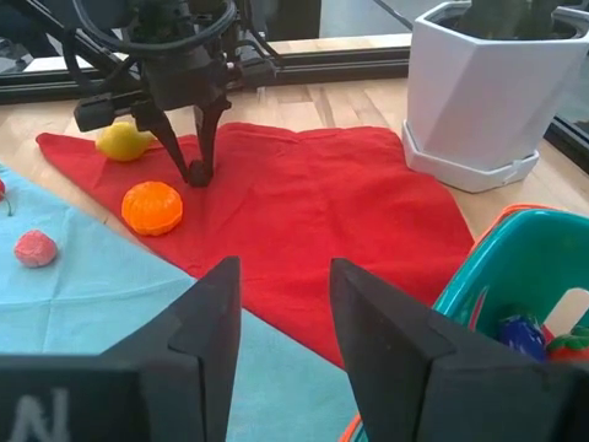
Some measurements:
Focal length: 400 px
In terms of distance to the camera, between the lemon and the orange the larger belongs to the lemon.
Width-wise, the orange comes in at 5.3 cm.
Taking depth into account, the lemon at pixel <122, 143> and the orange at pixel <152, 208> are 12.0 cm apart.
